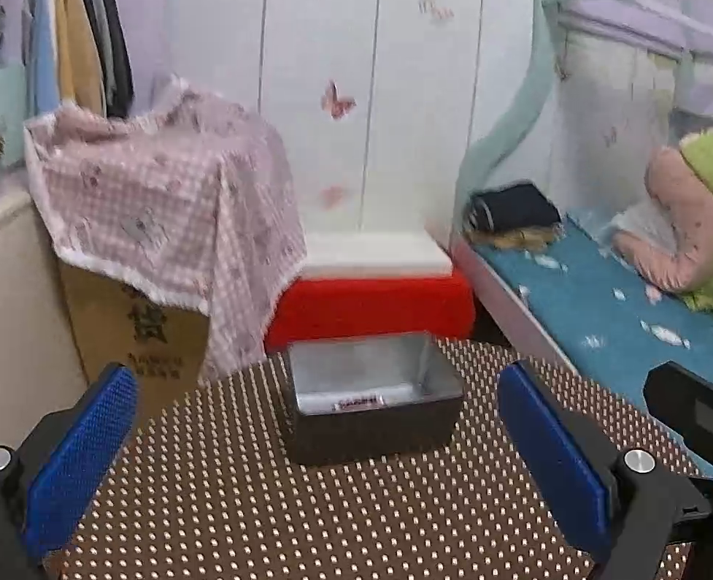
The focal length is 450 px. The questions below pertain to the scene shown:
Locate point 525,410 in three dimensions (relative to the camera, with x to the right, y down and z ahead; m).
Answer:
(0.041, 0.030, 0.103)

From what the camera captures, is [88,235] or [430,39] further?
[430,39]

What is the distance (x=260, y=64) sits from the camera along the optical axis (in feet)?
4.67

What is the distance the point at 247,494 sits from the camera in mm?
338

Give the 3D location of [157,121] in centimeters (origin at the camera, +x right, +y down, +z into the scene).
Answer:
(-63.4, -53.0, 127.4)

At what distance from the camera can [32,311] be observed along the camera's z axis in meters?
0.81

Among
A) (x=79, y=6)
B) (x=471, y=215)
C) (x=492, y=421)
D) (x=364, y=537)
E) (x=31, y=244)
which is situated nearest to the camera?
(x=364, y=537)

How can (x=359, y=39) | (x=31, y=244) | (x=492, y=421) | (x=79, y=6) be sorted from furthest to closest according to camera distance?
(x=359, y=39) > (x=79, y=6) > (x=31, y=244) > (x=492, y=421)

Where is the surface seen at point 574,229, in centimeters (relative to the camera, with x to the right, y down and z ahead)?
(96.0, -24.0, 180.6)

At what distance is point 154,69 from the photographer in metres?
1.29

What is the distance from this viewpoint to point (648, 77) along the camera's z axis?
161.5 centimetres

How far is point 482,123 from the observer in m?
1.64

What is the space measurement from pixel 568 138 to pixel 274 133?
4.064ft

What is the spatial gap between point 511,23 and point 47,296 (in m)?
1.80

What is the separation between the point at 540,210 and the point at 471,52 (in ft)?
2.12

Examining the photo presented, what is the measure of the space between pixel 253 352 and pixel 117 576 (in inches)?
29.00

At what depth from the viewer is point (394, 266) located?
152.0 centimetres

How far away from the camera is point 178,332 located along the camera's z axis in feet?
3.37

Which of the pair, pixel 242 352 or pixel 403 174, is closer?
pixel 242 352

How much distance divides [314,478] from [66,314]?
0.93 meters

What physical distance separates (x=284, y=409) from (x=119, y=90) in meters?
1.25

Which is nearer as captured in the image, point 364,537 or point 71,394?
point 364,537

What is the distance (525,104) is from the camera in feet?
5.24
